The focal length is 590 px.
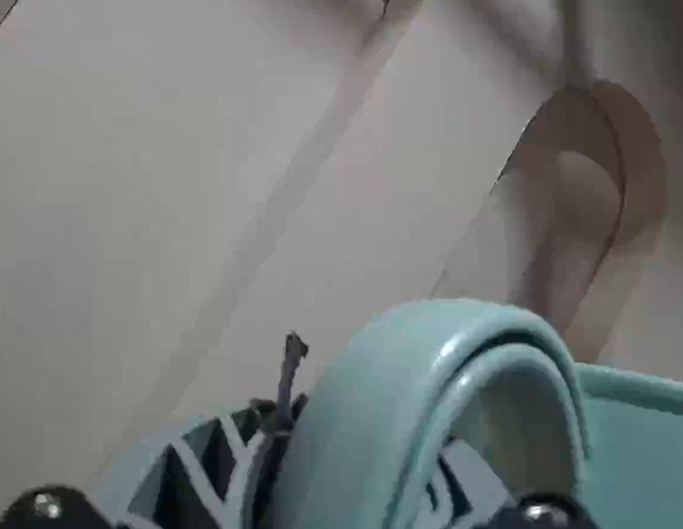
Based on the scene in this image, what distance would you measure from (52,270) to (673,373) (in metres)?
2.286

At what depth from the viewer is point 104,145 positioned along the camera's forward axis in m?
1.376

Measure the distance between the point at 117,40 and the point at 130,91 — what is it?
4.96 inches

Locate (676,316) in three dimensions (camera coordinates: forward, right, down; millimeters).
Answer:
(2243, 1308, 212)

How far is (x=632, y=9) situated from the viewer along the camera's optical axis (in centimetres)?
182.6

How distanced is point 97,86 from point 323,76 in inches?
23.71

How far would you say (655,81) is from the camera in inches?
76.26

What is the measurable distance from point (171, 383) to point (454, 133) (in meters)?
1.006

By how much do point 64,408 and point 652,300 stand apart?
2.005 meters

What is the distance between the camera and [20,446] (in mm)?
1430

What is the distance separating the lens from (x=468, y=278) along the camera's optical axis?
77.57 inches

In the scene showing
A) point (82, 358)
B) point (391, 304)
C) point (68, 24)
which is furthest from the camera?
point (391, 304)

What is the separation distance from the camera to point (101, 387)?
1494 millimetres

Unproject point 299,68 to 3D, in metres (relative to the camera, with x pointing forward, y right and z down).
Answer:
(1.553, -0.112, -0.532)

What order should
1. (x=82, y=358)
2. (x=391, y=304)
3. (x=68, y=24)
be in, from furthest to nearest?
(x=391, y=304) > (x=82, y=358) > (x=68, y=24)

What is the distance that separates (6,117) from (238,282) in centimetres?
67.8

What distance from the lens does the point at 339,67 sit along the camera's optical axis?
5.261 feet

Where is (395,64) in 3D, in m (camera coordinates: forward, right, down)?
(1.473, 0.142, -0.513)

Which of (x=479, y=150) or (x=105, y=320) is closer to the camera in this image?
(x=105, y=320)

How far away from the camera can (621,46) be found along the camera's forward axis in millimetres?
1832

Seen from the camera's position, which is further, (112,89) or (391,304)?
(391,304)

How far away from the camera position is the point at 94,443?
151.5 cm
